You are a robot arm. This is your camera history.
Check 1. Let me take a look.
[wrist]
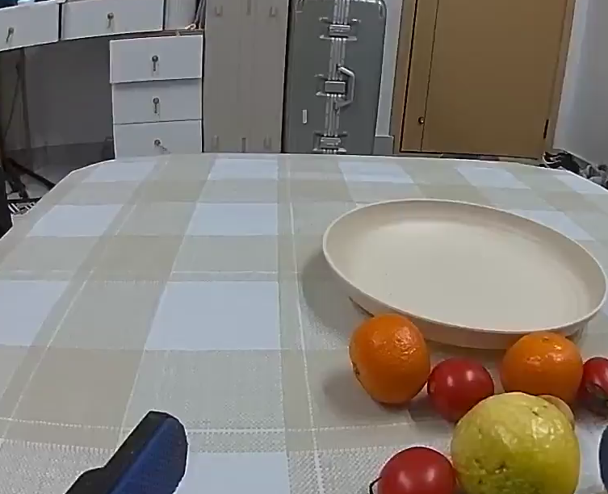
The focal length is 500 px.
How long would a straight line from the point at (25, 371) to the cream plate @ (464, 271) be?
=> About 37.2 cm.
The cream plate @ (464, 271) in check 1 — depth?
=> About 42.8 cm.
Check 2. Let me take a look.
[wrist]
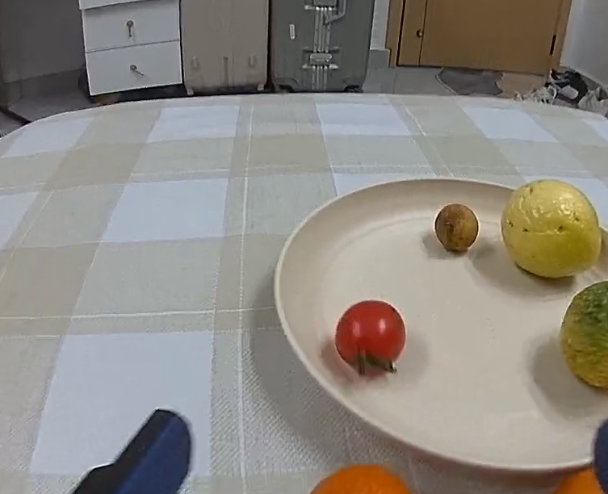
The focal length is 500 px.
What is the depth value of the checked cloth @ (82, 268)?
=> About 31.8 cm.
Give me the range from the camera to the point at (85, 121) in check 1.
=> About 256.8 cm.
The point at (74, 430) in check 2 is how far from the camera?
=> About 21.6 cm.
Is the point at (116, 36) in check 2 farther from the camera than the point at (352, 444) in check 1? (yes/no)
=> Yes.
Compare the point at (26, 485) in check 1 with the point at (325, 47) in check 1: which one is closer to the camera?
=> The point at (26, 485) in check 1.
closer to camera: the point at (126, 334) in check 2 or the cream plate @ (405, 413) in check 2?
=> The cream plate @ (405, 413) in check 2.
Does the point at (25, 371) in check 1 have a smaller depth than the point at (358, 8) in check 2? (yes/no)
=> Yes.
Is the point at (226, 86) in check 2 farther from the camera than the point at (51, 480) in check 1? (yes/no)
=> Yes.
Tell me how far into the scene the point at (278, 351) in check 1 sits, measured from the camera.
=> About 33.6 cm.
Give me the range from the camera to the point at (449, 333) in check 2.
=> About 26.2 cm.
